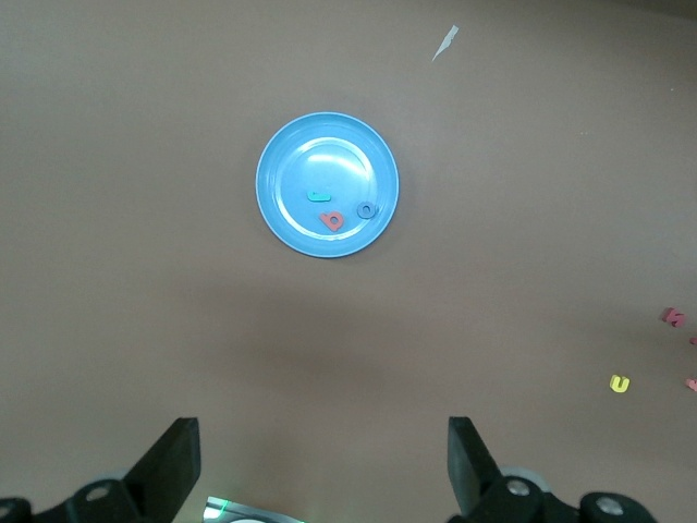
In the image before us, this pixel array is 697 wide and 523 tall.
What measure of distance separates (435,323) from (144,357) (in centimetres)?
44.7

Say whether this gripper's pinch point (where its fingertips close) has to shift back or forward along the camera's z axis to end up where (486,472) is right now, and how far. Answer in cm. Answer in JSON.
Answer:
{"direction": "back", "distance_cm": 5.0}

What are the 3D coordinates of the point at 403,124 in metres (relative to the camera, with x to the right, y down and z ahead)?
(0.072, -0.198, 0.591)

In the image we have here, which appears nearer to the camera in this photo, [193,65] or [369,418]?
[193,65]

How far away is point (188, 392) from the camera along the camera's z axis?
0.652 meters

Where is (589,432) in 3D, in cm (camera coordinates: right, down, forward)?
(37.2, 25.9, 65.4)

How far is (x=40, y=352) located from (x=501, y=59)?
2.645 ft

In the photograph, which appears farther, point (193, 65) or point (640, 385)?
point (640, 385)

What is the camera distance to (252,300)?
629 millimetres

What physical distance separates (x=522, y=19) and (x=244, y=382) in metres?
0.654

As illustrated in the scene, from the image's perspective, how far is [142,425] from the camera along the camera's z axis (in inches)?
26.08

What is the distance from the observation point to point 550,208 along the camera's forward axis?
606 mm

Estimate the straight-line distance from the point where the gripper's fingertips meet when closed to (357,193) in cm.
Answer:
46.5

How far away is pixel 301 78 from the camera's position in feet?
1.913

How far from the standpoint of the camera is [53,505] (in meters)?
0.688

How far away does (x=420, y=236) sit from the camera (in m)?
0.614

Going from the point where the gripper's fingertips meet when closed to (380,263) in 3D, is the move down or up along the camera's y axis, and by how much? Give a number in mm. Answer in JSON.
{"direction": "up", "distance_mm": 67}

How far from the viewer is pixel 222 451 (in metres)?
0.667

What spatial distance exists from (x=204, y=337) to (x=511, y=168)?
1.690 feet

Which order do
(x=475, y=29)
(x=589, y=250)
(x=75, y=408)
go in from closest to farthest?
1. (x=475, y=29)
2. (x=589, y=250)
3. (x=75, y=408)

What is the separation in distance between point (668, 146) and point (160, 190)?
0.724 meters

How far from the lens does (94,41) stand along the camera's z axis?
57.9 cm

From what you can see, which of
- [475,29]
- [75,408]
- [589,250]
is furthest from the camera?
[75,408]

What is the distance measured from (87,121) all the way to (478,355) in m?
0.664

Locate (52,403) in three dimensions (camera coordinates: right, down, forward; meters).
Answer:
(-0.472, 0.217, 0.659)

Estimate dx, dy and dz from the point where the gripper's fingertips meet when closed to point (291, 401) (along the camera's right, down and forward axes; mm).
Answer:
(-83, 147, 487)
